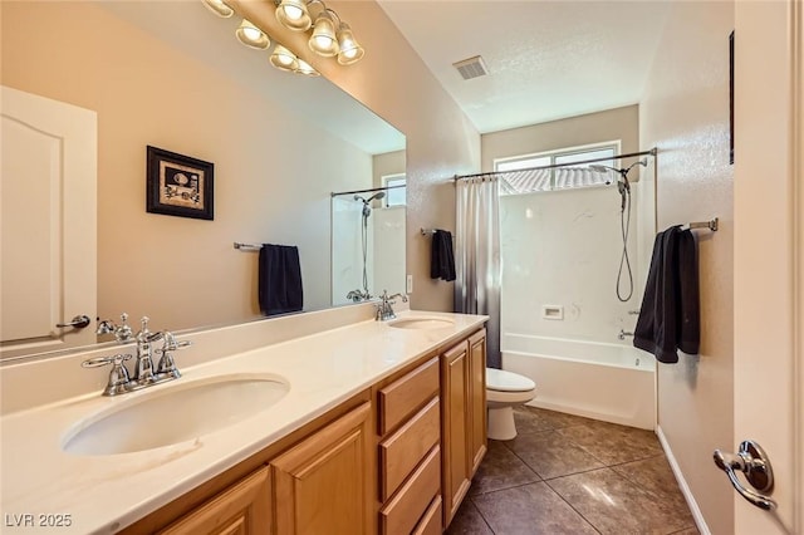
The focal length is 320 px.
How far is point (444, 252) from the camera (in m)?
2.521
